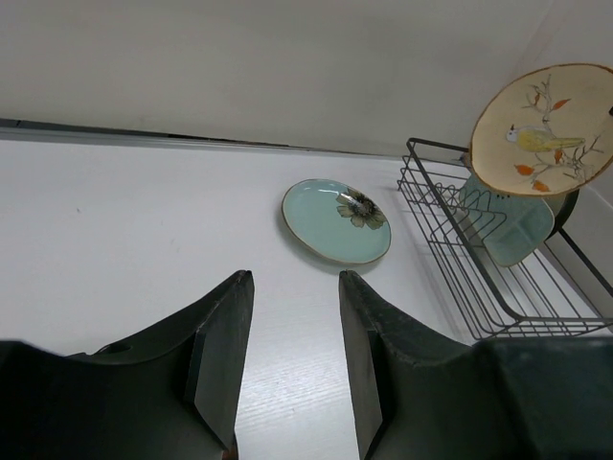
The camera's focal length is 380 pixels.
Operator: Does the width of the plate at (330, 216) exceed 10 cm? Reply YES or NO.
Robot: YES
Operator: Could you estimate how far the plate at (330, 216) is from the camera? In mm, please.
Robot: ~663 mm
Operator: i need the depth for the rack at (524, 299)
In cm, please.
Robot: ~68.4 cm
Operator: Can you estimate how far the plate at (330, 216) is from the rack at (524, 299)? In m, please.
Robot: ~0.389 m
